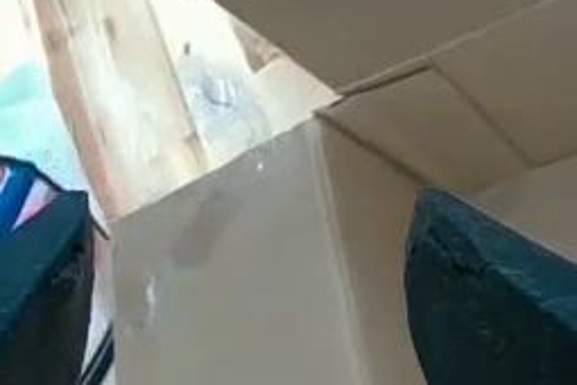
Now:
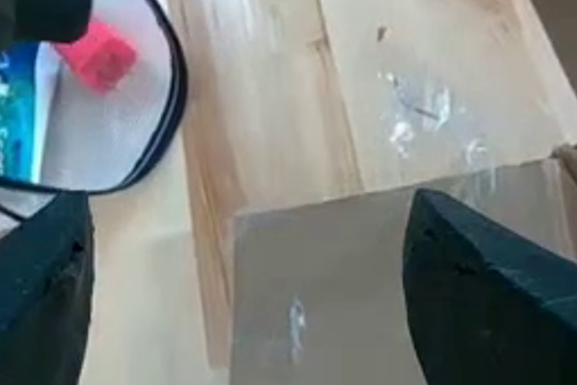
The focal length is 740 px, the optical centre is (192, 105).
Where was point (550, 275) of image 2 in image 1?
on the gripper
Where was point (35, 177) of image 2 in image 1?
out of view
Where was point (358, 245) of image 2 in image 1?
[185, 312]
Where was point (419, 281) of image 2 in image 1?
on the gripper
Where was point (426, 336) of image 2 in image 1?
on the gripper
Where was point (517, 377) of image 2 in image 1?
on the gripper
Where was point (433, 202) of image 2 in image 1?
on the gripper
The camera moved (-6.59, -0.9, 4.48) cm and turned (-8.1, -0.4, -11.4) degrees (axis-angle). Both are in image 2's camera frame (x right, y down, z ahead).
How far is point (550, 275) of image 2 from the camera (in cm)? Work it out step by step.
In image 1: it moves with the camera, so can't triangulate
Depth: about 7.7 cm
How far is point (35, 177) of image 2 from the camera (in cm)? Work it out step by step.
In image 1: out of view, so can't triangulate
Depth: about 44.4 cm
